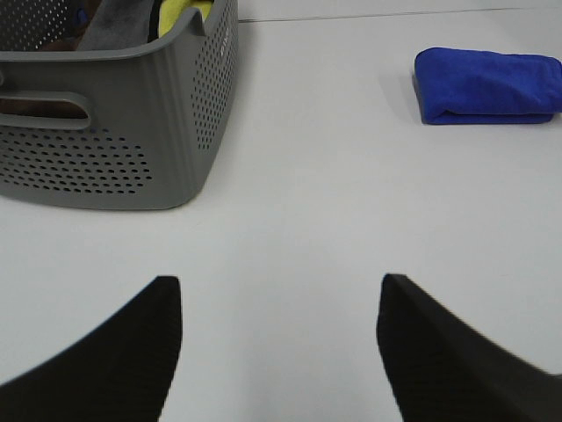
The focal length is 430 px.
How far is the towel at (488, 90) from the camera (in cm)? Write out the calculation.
Actual span: about 8.8 cm
Opposite edges: (488, 52), (488, 123)
Apparent span = 123 - 52 = 71 px
Distance from the camera = focal length * actual span / apparent span = 430 * 8.8 / 71 = 53.3 cm
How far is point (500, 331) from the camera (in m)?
0.372
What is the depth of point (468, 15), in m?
0.708
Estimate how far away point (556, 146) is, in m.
0.515
